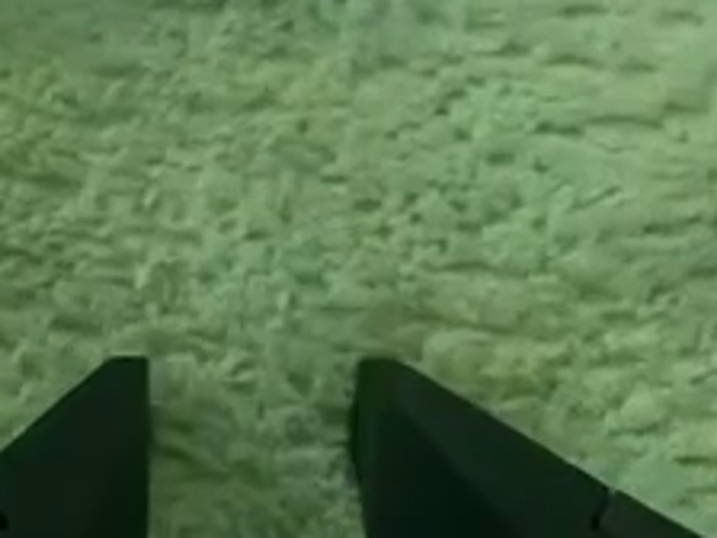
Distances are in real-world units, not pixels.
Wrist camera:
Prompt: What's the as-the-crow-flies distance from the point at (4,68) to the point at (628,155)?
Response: 7 centimeters

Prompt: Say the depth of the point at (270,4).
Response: 12 centimeters

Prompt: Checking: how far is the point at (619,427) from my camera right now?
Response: 11 centimeters

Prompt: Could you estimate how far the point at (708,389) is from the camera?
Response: 11 centimeters

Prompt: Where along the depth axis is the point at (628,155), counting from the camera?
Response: 12 centimeters

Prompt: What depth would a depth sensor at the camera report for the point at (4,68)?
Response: 11 centimeters

